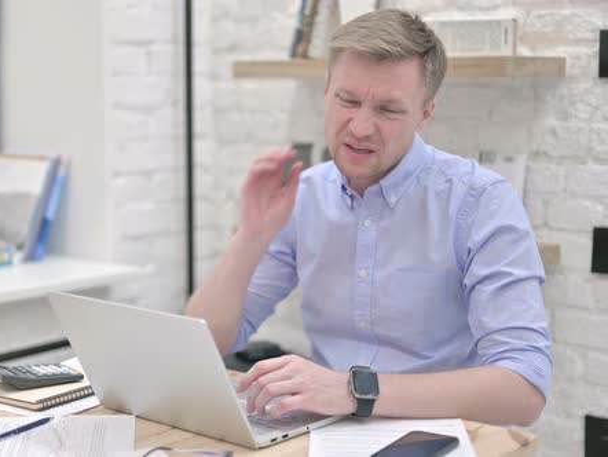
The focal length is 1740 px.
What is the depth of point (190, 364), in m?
2.310
